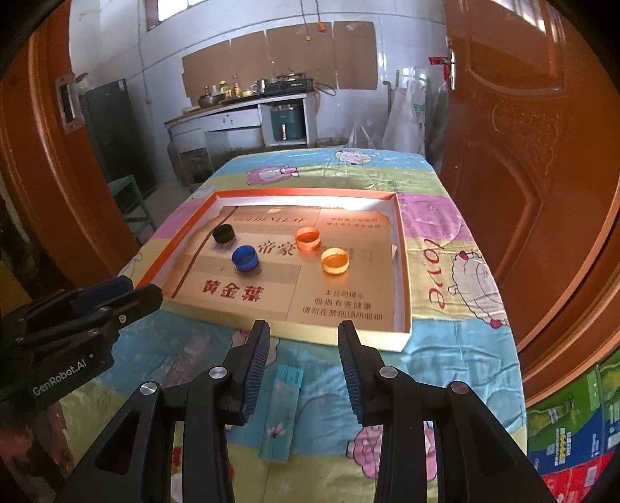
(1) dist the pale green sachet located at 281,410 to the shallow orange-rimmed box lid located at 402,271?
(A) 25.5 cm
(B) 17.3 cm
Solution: B
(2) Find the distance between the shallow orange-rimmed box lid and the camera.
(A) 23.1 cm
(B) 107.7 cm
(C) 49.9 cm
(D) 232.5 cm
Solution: A
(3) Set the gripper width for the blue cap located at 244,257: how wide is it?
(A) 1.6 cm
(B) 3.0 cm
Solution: B
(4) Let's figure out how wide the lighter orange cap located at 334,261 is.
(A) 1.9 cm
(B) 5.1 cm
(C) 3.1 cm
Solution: C
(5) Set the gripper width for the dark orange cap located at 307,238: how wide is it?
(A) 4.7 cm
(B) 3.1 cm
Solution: B
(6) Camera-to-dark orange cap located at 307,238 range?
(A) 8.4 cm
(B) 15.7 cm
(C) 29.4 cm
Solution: C
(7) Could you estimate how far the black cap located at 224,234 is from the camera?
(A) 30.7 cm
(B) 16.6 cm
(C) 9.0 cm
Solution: A
